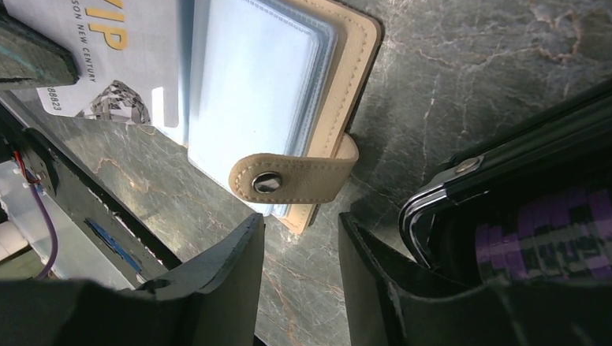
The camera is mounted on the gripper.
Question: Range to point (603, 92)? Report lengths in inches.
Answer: 2.8 inches

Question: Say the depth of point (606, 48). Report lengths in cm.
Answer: 7.8 centimeters

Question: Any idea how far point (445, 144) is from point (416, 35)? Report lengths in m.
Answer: 0.035 meters

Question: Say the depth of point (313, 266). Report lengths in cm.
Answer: 18.2 centimeters

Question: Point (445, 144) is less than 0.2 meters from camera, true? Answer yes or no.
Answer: yes

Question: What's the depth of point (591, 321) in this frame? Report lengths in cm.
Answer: 3.1 centimeters

